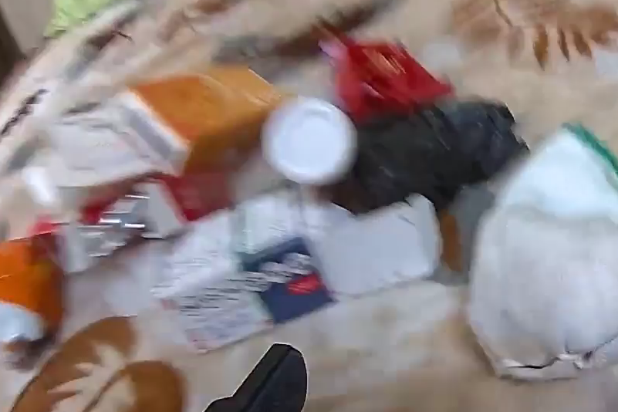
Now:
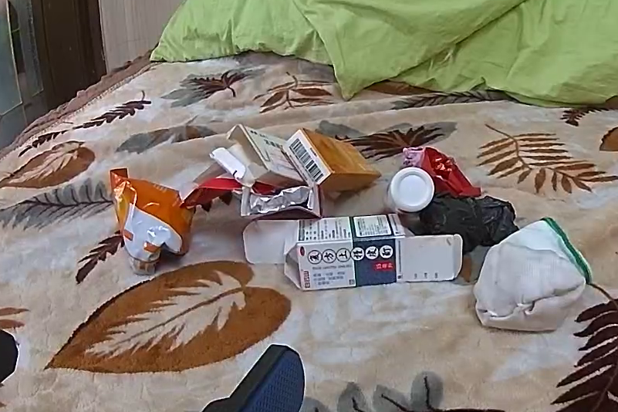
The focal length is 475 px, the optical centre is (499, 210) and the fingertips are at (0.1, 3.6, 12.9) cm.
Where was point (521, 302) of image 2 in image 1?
[566, 352]
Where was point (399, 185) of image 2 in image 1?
[290, 143]
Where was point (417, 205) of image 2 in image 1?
[327, 172]
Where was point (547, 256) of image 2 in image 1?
[599, 239]
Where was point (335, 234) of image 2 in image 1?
[212, 256]
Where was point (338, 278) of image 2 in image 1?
[242, 324]
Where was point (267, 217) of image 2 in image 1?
[117, 251]
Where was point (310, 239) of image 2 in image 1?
[176, 279]
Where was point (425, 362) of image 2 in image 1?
out of view
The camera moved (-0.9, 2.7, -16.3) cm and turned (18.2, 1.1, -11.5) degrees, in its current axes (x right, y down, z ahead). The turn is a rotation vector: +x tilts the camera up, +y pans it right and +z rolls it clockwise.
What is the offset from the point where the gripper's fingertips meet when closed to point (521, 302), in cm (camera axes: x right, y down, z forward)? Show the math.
In image 1: (566, 352)
Lens distortion: small
Without the rotation = (566, 352) rotated by (-18.2, -1.1, 11.5) degrees = (516, 551)
Parallax in y = 551 − 302 = 249 px
Pixels from centre = 551 − 210 = 341 px
Depth = (focal length × move down − pixels from centre × move ahead) ÷ parallax = (475 × 2.7 − 341 × (-16.3)) ÷ 249 = (1282.5 − (-5558.3)) ÷ 249 = 6840.8 ÷ 249 = 27.5 cm
Right of the camera = (x − centre x) × depth ÷ focal length = (521 − 499) × 27.5 ÷ 475 = 1.3 cm
Down from the camera = (y − centre y) × depth ÷ focal length = (302 − 210) × 27.5 ÷ 475 = 5.3 cm
From the fingertips = (right, down, depth) − fingertips = (1.3, 5.3, 27.5) − (0.1, 3.6, 12.9) = (1.2, 1.7, 14.6) cm
Would closing now pinch that exact spot? no
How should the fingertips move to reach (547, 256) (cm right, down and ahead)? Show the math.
In image 1: (599, 239)
Lens distortion: small
Without the rotation = (599, 239) rotated by (-18.2, -1.1, 11.5) degrees = (573, 418)
Parallax in y = 418 − 256 = 162 px
Pixels from centre = 418 − 210 = 208 px
Depth = (focal length × move down − pixels from centre × move ahead) ÷ parallax = (475 × 2.7 − 208 × (-16.3)) ÷ 162 = (1282.5 − (-3390.4)) ÷ 162 = 4672.9 ÷ 162 = 28.8 cm
Right of the camera = (x − centre x) × depth ÷ focal length = (547 − 499) × 28.8 ÷ 475 = 2.9 cm
Down from the camera = (y − centre y) × depth ÷ focal length = (256 − 210) × 28.8 ÷ 475 = 2.8 cm
From the fingertips = (right, down, depth) − fingertips = (2.9, 2.8, 28.8) − (0.1, 3.6, 12.9) = (2.8, -0.8, 15.9) cm
Would closing now pinch that exact spot? no
